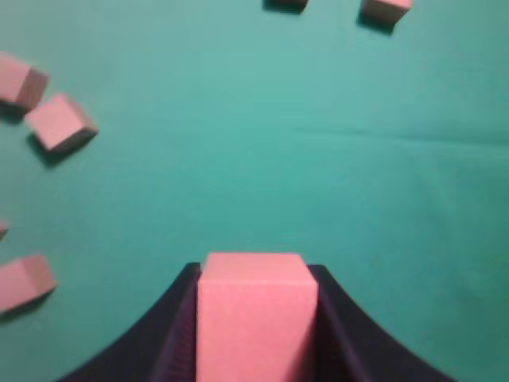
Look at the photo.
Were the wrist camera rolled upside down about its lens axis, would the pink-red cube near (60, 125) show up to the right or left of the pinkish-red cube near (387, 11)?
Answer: Right
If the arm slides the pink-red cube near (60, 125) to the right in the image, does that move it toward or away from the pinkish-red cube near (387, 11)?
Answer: Toward
